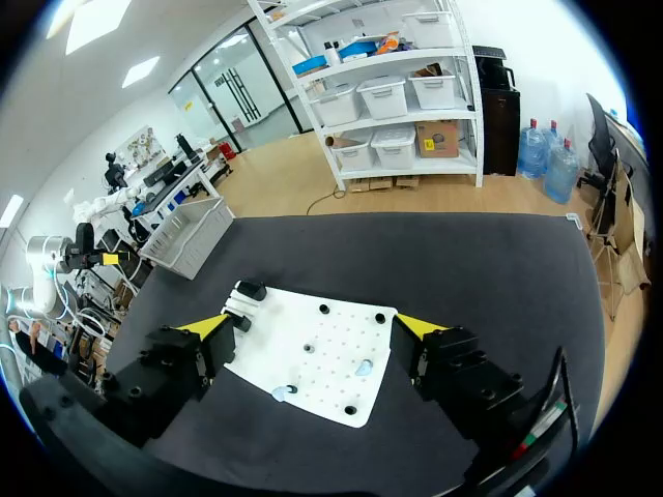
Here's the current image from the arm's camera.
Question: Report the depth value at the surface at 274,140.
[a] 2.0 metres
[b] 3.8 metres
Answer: [b] 3.8 metres

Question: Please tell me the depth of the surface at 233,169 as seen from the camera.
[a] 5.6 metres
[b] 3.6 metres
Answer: [b] 3.6 metres

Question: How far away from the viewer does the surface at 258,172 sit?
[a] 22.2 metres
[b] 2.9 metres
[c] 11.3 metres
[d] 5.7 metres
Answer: [b] 2.9 metres

